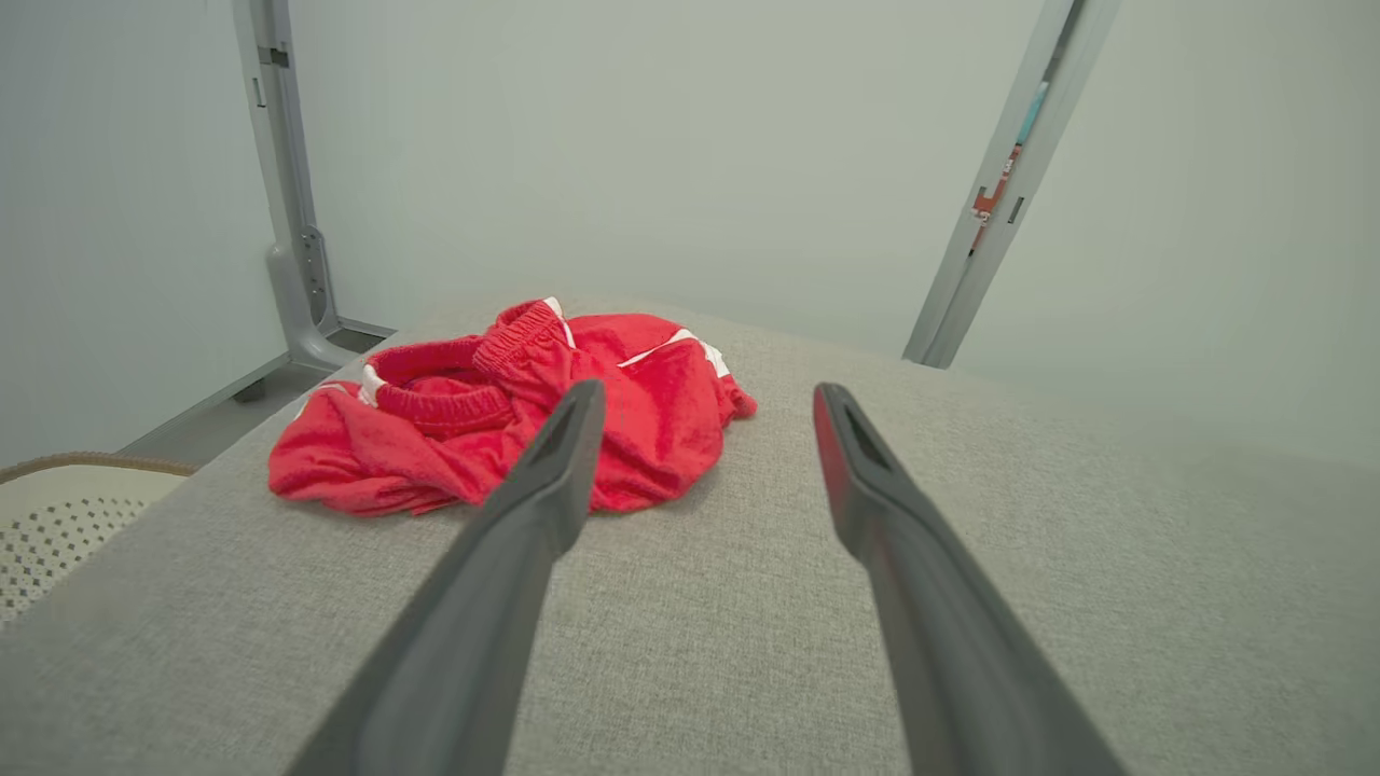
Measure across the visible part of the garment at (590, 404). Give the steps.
Actual size ≈ 25.4 cm
Edge pixels: (302, 410), (756, 402)
Size in the image = √((756 − 302)² + (410 − 402)²) = 454 px
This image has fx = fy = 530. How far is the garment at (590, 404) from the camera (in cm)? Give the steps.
Distance = focal length × actual size / size in the image = 530 × 25.4 / 454 = 29.7 cm
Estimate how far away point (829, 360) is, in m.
0.451
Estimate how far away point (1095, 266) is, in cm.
69.3
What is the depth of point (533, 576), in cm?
7.3
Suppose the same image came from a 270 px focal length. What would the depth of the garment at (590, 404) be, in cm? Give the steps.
Distance = focal length × actual size / size in the image = 270 × 25.4 / 454 = 15.1 cm
